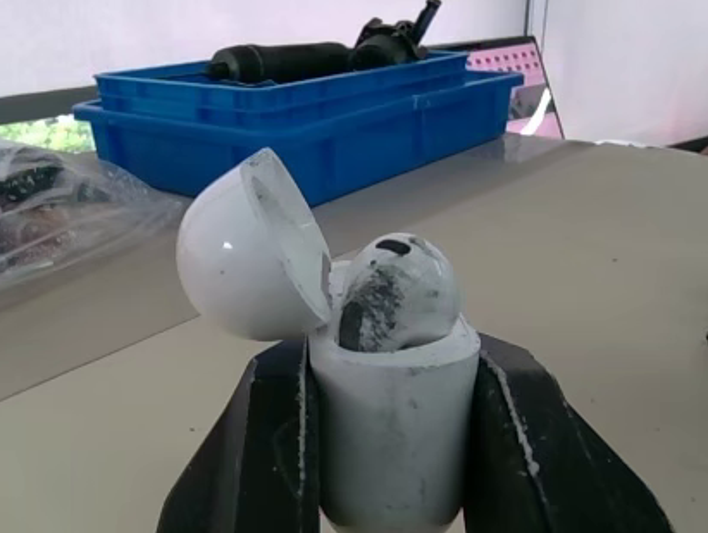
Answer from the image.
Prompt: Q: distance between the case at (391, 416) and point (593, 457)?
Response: 2.1 cm

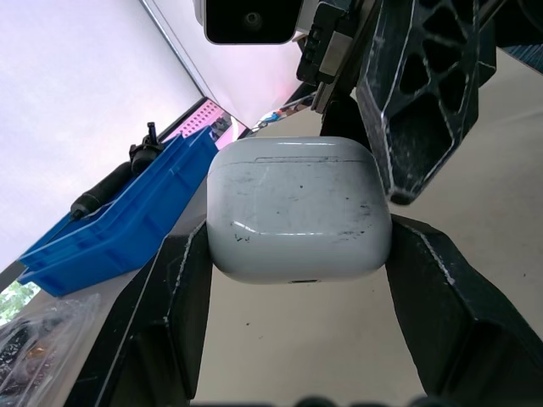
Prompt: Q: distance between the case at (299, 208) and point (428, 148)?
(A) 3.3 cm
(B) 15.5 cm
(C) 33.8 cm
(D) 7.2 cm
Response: A

